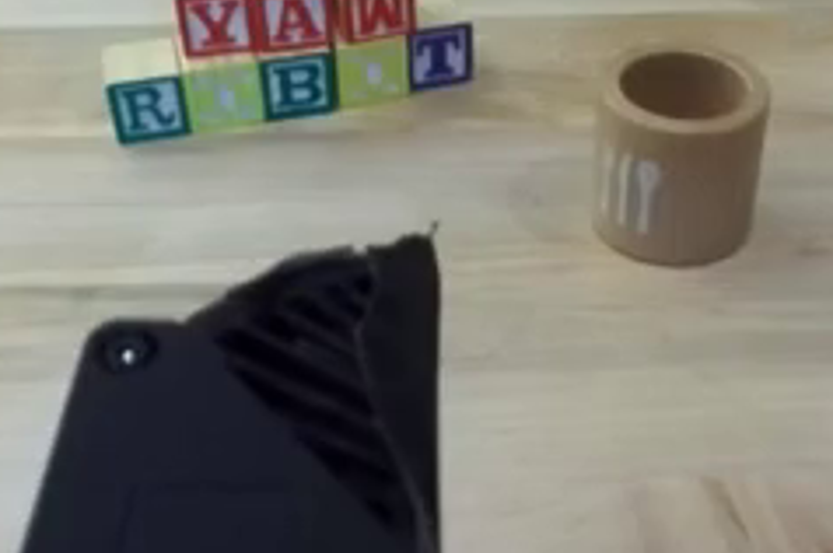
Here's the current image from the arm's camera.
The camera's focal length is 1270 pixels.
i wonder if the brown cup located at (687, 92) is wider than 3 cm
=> Yes.
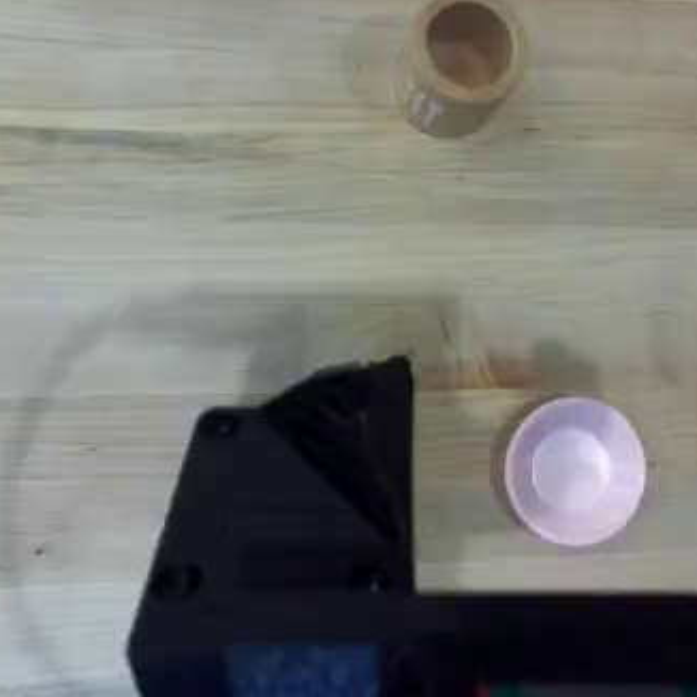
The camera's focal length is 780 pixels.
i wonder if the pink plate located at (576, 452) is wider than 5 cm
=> Yes.
